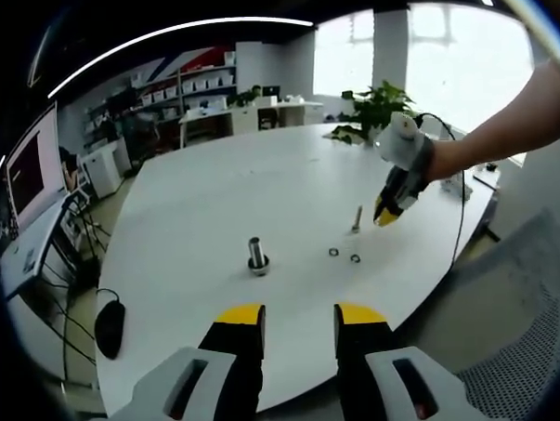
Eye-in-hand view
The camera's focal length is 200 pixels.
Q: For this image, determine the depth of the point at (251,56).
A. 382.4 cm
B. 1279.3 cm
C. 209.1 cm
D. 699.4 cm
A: A
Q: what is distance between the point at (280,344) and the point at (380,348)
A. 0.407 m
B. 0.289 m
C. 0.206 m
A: C
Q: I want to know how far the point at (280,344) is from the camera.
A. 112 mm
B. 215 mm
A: B
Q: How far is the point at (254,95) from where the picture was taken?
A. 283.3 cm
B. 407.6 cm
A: A
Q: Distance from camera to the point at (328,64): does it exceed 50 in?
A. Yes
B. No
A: A
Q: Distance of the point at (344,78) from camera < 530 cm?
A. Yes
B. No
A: A
